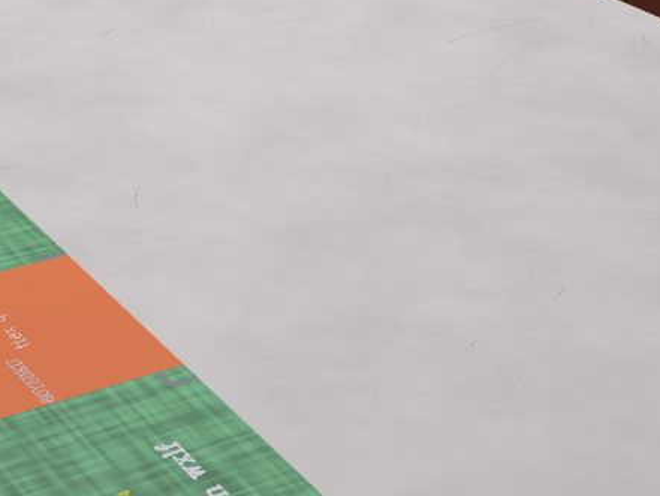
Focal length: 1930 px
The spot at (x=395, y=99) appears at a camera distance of 105.8cm.
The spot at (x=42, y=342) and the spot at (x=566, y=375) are 22.1cm apart.
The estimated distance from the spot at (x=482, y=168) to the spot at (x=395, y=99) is 9.2cm.
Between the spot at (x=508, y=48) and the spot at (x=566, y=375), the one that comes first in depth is the spot at (x=566, y=375).
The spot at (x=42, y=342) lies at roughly 81.9cm from the camera.
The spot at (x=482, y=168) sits 98.7cm from the camera.
